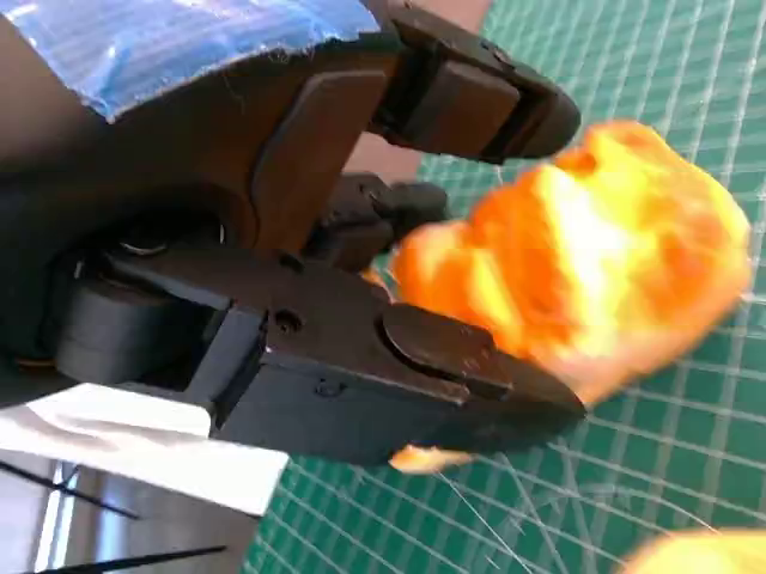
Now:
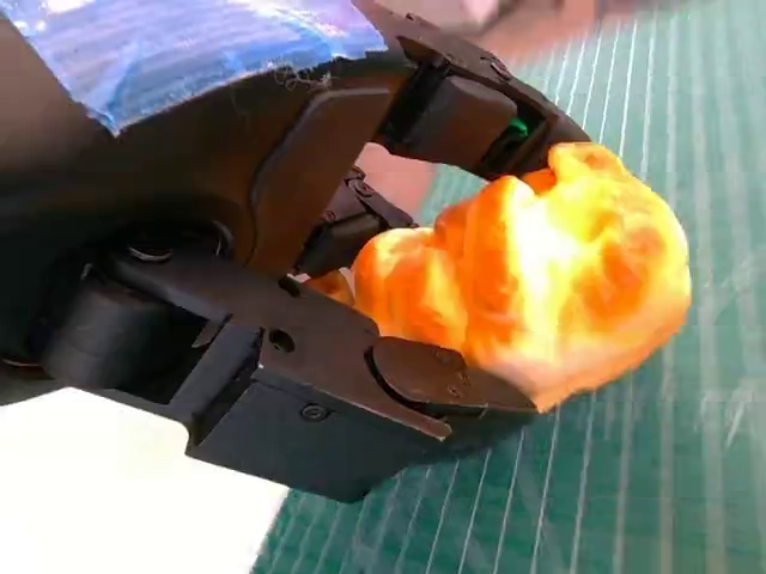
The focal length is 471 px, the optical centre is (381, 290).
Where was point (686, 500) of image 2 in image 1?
[702, 386]
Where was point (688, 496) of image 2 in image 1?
[705, 383]
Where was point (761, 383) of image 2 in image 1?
out of view
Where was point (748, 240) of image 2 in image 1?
out of view
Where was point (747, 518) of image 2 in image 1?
[763, 407]
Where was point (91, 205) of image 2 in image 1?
on the gripper
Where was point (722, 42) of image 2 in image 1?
out of view
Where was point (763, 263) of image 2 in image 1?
out of view
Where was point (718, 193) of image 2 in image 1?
out of view
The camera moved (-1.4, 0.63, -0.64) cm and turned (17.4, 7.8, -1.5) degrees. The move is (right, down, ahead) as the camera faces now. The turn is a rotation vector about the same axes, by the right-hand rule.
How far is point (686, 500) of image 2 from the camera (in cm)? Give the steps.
Same point in image 1: (702, 386)
Lens distortion: small
Without the rotation = (702, 386) rotated by (-17.4, -7.8, 1.5) degrees = (641, 543)
Parallax in x = 641 - 686 = -45 px
Pixels from centre = 641 - 381 = 260 px
Depth = (focal length * move right - pixels from centre * move ahead) / parallax = (471 * (-1.4) - 260 * (-0.64)) / (-45) = (-659.4 - (-166.4)) / (-45) = -493 / (-45) = 11.0 cm
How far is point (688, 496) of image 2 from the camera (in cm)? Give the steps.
Same point in image 1: (705, 383)
Lens distortion: small
Without the rotation = (705, 383) rotated by (-17.4, -7.8, 1.5) degrees = (643, 539)
Parallax in x = 643 - 688 = -45 px
Pixels from centre = 643 - 381 = 262 px
Depth = (focal length * move right - pixels from centre * move ahead) / parallax = (471 * (-1.4) - 262 * (-0.64)) / (-45) = (-659.4 - (-167.68)) / (-45) = -491.72 / (-45) = 10.9 cm
